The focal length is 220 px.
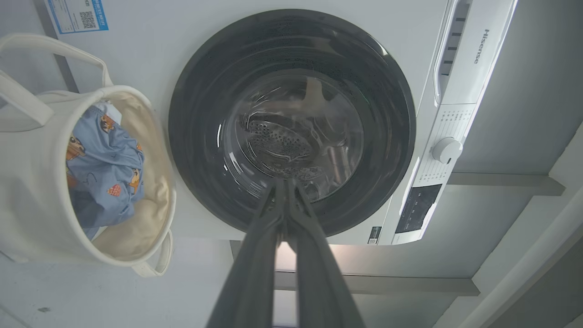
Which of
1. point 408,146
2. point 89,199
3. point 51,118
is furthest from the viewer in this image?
point 408,146

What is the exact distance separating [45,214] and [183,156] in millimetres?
234

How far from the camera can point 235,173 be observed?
0.533 meters

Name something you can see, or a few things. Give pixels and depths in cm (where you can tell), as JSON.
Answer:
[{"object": "round knob", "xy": [447, 150], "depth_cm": 45.6}, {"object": "clothes", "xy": [107, 168], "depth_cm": 33.6}, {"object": "cream canvas basket", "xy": [31, 182]}, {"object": "white washing machine", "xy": [155, 41], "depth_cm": 39.1}]

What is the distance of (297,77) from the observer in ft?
1.400

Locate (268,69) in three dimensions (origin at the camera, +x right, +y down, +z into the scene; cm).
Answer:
(-3.7, -16.3, 40.8)

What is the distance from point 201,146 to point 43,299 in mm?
456

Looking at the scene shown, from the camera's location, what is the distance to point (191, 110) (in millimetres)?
419

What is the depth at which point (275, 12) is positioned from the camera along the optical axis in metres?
0.328

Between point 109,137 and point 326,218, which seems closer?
point 109,137

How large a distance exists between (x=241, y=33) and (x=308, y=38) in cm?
10.4

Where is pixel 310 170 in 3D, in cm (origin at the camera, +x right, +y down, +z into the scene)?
(5.3, 2.7, 53.9)

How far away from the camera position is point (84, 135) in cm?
32.4

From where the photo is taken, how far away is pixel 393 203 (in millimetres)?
552

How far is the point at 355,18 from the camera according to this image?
348mm

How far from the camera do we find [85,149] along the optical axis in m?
0.322

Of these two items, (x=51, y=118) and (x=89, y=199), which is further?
(x=89, y=199)

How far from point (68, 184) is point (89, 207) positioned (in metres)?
0.043
